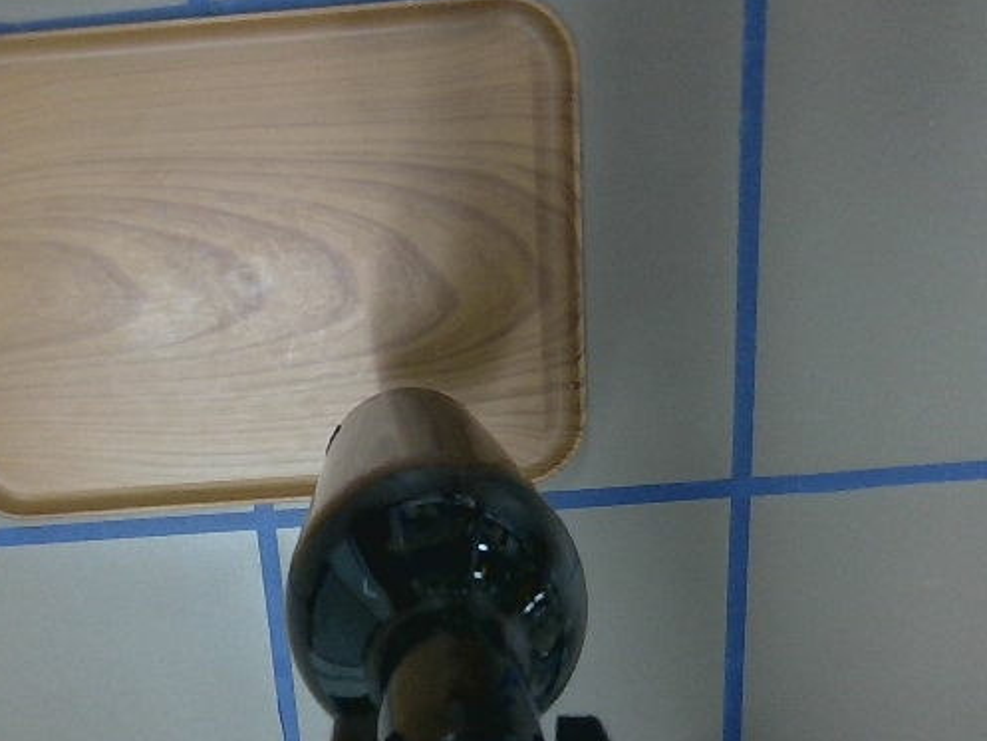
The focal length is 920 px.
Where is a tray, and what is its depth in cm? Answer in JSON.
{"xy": [197, 233], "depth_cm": 42.5}
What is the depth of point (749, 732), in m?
0.500
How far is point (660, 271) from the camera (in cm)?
43.0
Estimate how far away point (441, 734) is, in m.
0.146
